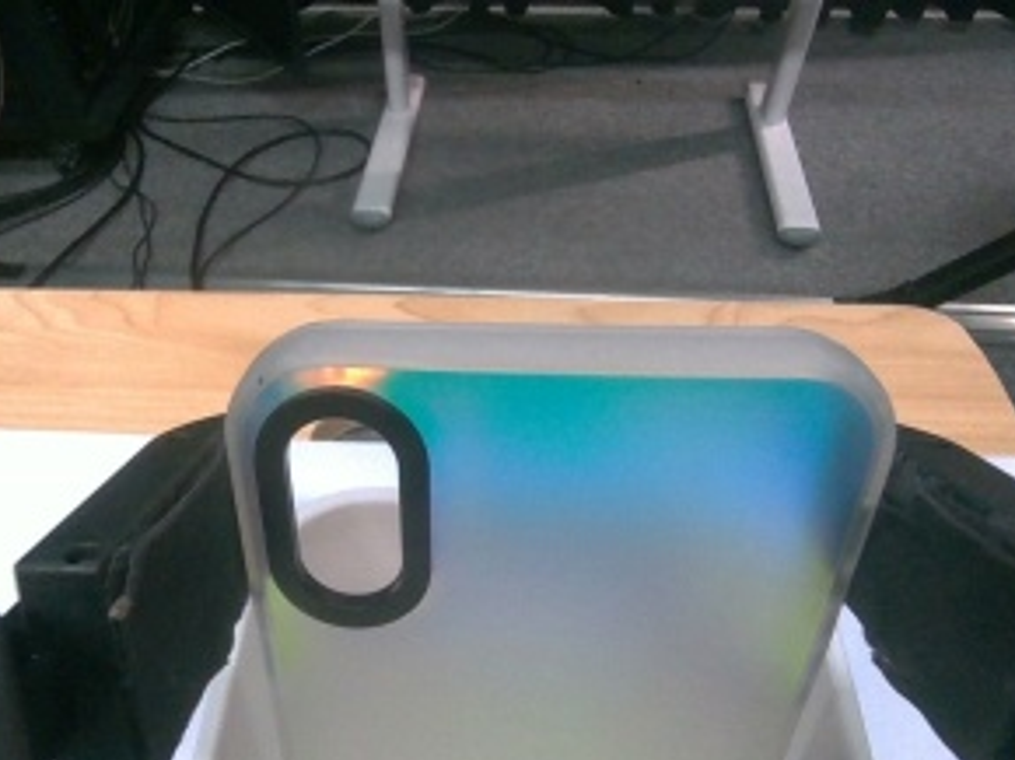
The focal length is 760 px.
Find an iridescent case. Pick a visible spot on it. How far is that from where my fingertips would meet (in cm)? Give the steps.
Where the fingertips would meet: at (524, 462), depth ≈ 11.2 cm
Iridescent case: at (544, 691), depth ≈ 8.6 cm
Forward = object depth − fingertip depth = 8.6 − 11.2 = -2.6 cm
Right of the fingertips ≈ 0.0 cm
Down from the fingertips ≈ 2.4 cm
Total distance = √(forward² + right² + down²) = √((-2.6)² + 0.0² + 2.4²) = 3.5 cm
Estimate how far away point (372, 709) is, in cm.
8.7
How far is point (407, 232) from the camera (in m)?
1.376
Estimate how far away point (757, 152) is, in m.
1.506
